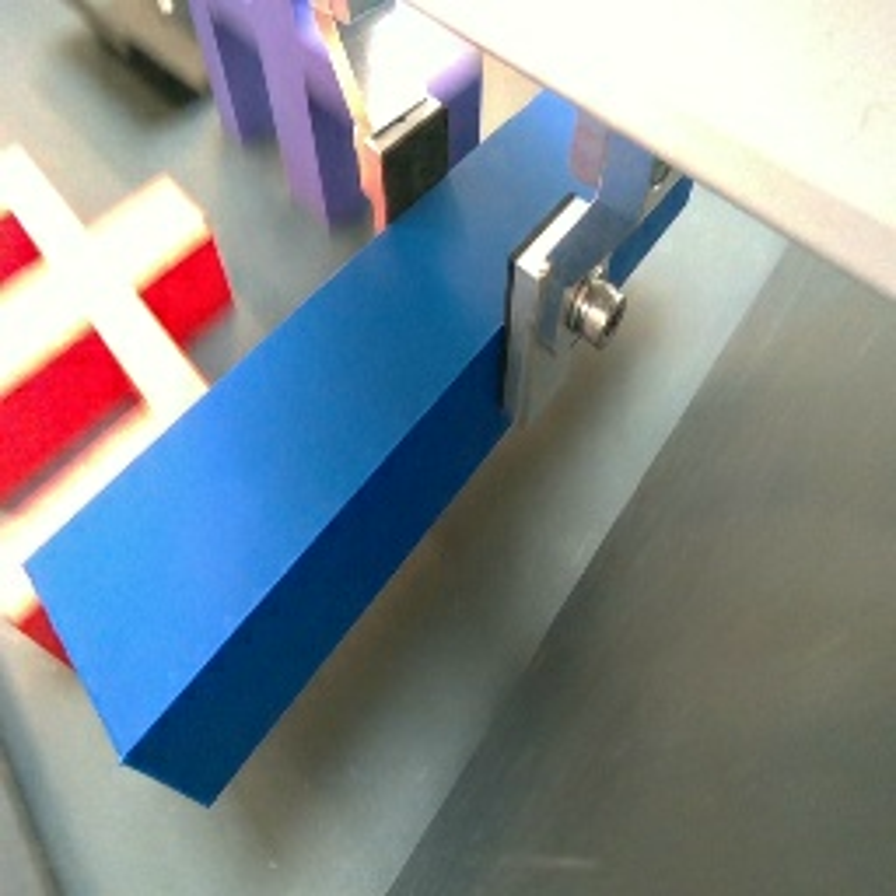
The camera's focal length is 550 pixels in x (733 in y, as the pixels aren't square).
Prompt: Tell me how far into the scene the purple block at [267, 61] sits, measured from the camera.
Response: approx. 21.7 cm

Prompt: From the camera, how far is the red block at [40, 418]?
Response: approx. 18.3 cm

